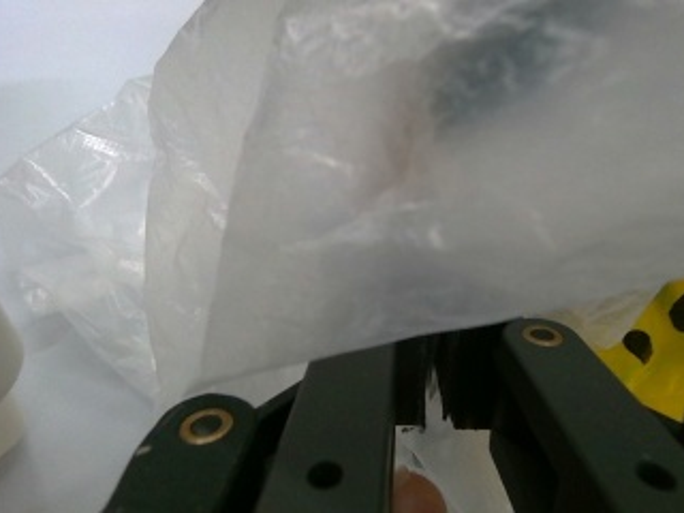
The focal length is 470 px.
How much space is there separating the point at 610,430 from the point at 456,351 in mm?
30

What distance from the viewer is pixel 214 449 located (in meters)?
0.055

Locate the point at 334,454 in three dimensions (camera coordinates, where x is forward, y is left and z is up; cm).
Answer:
(5.3, 0.1, -2.2)

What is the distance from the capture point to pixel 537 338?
0.075 m

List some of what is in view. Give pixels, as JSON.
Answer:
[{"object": "film", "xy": [456, 193]}]

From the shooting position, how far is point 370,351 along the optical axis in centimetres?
7.4

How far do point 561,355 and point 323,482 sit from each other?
0.040 metres

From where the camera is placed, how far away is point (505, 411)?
74 millimetres

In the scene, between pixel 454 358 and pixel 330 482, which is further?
pixel 454 358

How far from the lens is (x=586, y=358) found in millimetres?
67

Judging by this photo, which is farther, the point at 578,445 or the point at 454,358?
the point at 454,358

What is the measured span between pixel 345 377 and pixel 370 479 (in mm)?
20

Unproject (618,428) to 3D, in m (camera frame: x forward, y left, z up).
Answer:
(0.052, -0.033, -0.020)

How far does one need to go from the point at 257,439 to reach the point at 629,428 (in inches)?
1.78

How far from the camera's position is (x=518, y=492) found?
70mm

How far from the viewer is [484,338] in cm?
7.8

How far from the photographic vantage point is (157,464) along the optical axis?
0.176ft
